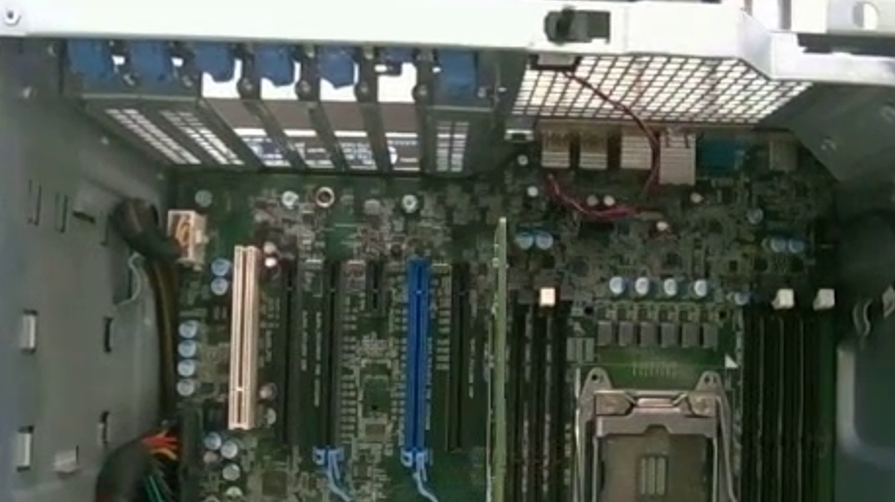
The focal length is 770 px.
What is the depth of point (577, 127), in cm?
35.4
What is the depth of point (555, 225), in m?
0.380
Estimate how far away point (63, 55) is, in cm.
26.5
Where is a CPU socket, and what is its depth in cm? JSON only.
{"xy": [651, 448], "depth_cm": 37.5}
